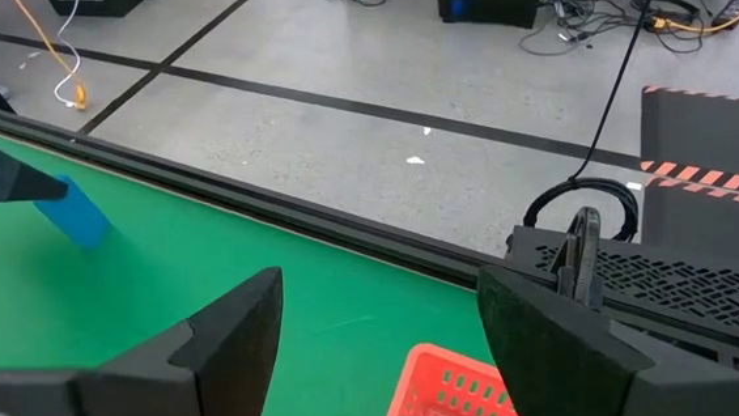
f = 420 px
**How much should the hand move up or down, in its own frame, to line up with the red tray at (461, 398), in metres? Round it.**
down 0.12

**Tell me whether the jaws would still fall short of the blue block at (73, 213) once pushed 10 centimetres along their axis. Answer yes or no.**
yes

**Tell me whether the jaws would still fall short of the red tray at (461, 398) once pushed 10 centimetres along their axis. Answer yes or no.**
no

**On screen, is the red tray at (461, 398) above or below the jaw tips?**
below

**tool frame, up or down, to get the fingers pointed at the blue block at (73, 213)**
down

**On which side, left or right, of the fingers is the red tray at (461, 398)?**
right

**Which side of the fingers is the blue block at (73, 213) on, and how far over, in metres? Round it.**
left 0.23

